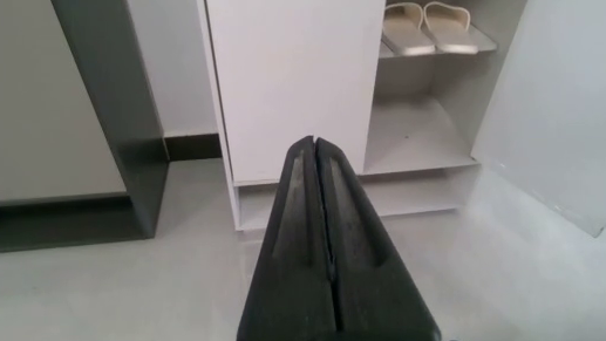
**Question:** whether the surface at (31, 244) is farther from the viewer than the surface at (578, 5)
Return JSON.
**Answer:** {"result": true}

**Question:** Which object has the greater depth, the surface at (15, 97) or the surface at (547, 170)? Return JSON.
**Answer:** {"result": "surface at (547, 170)"}

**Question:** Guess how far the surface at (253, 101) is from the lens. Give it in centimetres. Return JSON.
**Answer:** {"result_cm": 57.8}

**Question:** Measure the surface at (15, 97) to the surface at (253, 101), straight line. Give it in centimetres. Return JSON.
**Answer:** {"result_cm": 33.8}

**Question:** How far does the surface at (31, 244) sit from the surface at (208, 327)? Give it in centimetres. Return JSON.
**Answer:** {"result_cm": 39.0}

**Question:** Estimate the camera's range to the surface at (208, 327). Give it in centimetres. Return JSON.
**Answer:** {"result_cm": 63.0}

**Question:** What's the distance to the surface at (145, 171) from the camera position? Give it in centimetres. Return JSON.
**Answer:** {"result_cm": 73.7}

